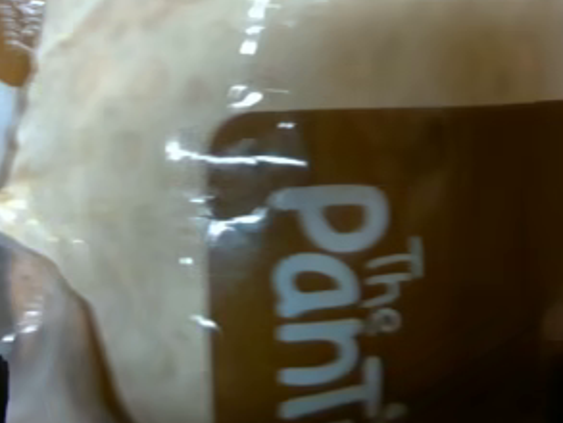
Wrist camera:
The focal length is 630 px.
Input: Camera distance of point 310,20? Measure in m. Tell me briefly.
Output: The z-distance from the camera to point 310,20 is 0.079m.
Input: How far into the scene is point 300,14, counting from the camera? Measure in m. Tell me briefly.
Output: Point 300,14 sits 0.079m from the camera.
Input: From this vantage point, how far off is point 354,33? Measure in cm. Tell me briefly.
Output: Seen from the camera, point 354,33 lies at a depth of 7.9cm.
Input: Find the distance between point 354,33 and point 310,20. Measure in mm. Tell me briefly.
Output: The distance of point 354,33 from point 310,20 is about 6mm.
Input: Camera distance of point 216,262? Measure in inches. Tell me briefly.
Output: From the viewpoint of this photo, point 216,262 is 3.2in away.
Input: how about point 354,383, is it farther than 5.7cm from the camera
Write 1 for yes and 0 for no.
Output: 1
